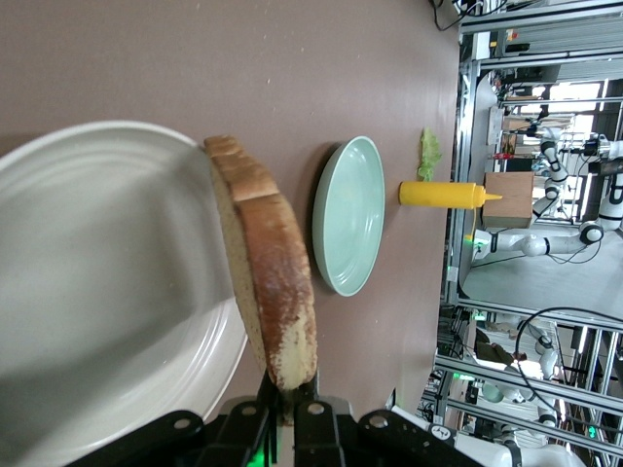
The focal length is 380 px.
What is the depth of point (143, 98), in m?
0.222
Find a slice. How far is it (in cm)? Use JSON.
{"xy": [267, 253], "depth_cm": 11.5}
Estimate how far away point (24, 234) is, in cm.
16.8
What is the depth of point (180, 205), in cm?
24.4
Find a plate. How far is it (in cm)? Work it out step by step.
Position in the image: (348, 204)
Opposite edges: (341, 293), (355, 138)
Size in the image = √((355 - 341)² + (293 - 138)²) = 156 px
True size ≈ 19.4 cm
Depth = focal length · true size / size in the image = 380 · 19.4 / 156 = 47.3 cm
